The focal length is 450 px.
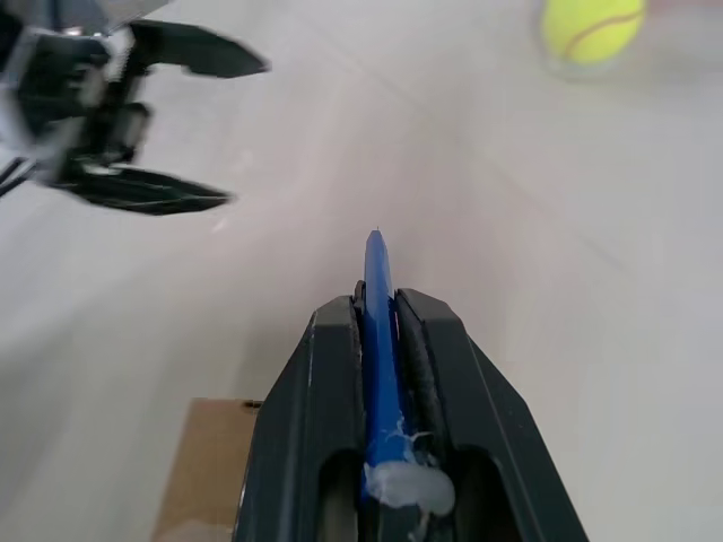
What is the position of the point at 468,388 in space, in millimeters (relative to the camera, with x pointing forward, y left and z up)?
(64, -16, -17)

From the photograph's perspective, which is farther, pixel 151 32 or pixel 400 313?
pixel 151 32

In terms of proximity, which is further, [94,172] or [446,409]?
[94,172]

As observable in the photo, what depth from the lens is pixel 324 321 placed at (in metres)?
0.08

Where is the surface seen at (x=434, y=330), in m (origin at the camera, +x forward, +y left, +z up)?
(0.073, -0.013, -0.010)

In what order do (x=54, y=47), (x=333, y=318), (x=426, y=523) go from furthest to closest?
(x=54, y=47) > (x=333, y=318) > (x=426, y=523)

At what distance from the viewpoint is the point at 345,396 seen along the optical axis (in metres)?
0.06

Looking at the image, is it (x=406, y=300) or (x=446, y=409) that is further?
(x=406, y=300)

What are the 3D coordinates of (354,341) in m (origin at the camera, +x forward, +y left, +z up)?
(0.072, 0.000, -0.011)

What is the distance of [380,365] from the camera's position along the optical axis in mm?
69

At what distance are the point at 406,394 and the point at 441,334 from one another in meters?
0.01

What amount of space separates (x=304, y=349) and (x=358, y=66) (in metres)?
0.39

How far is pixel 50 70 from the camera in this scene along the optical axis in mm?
186

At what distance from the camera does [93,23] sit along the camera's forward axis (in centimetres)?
19.8

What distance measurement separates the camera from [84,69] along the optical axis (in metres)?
0.20

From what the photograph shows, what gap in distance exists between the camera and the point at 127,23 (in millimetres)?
212

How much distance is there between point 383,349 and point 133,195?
178 mm

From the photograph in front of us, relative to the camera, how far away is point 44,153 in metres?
0.19

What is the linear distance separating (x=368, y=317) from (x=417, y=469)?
0.03 meters

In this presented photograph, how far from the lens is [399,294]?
89 millimetres

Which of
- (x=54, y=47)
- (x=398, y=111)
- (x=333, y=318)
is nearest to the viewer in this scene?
(x=333, y=318)

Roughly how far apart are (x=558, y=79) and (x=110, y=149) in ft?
1.02
